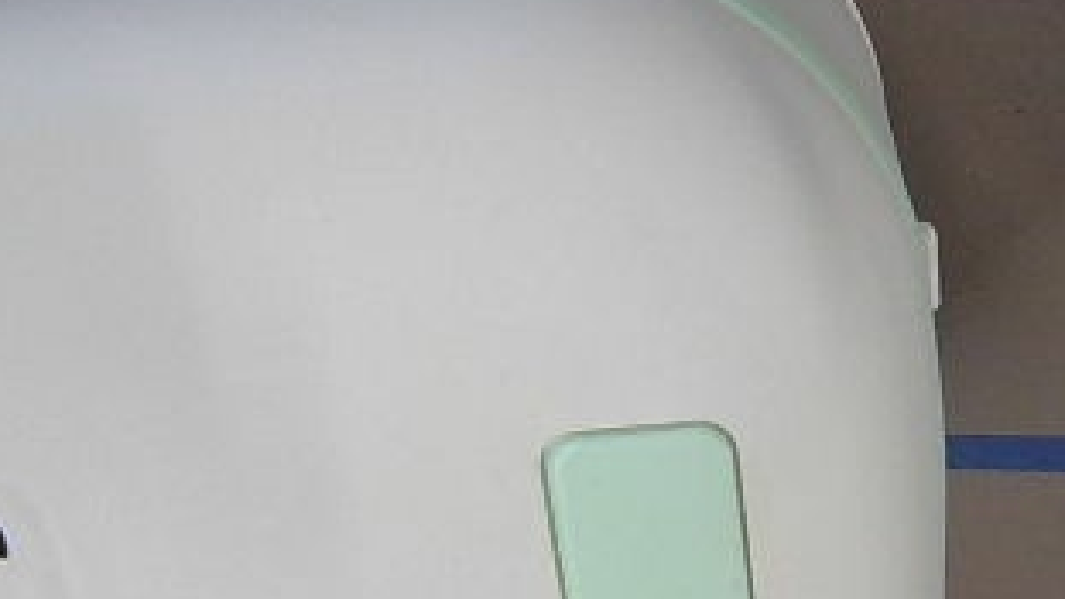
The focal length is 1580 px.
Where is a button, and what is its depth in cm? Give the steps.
Location: (652, 569)
Opposite edges: (558, 584), (748, 561)
Size in pixels = √((748 - 558)² + (584 - 561)²) = 191 px
Actual size ≈ 2.6 cm
Distance = focal length · actual size / size in pixels = 1580 · 2.6 / 191 = 21.5 cm
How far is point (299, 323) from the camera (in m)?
0.200
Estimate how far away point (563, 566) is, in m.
0.212
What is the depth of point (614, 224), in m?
0.195
